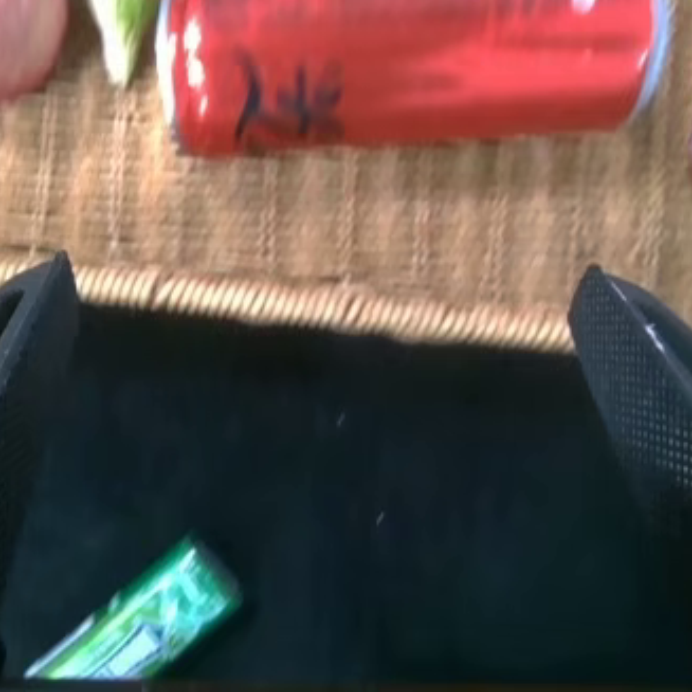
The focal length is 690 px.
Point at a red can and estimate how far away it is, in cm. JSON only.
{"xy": [415, 47], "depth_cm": 20.7}
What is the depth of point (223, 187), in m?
0.260
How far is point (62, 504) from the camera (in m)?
0.260
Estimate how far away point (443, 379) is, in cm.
25.7
